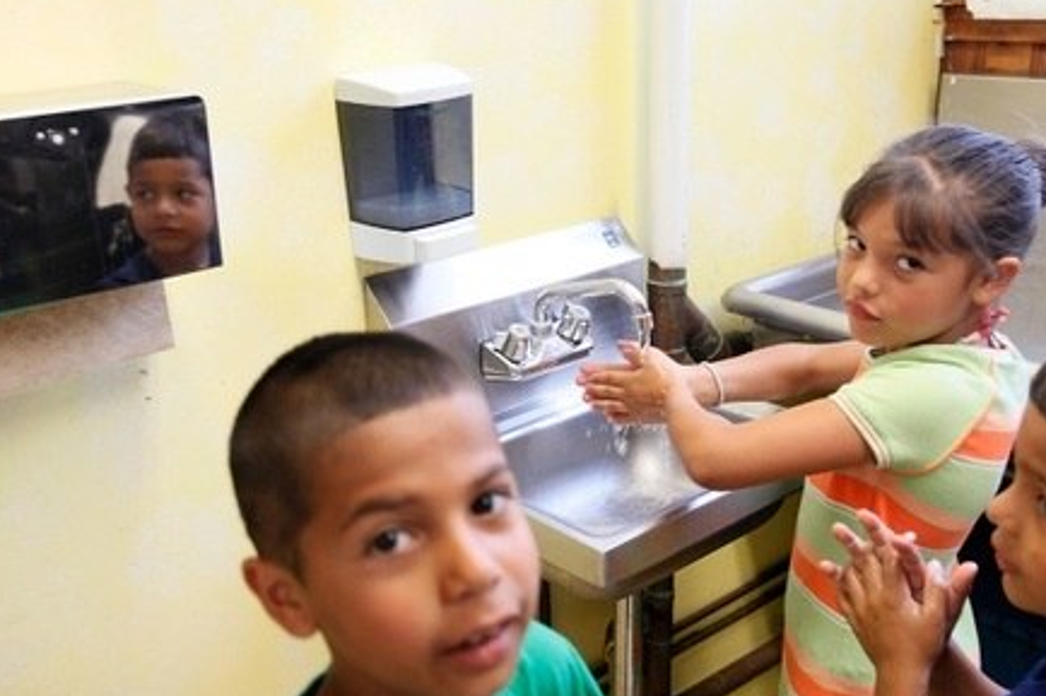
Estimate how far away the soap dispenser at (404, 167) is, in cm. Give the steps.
Edge pixels: (404, 66), (404, 265)
Physical size ≈ 22.9 cm
Apparent size = 265 − 66 = 199 px
Focal length ≈ 1120 px
Distance from the camera = focal length × physical size ÷ apparent size = 1120 × 22.9 ÷ 199 = 128.9 cm
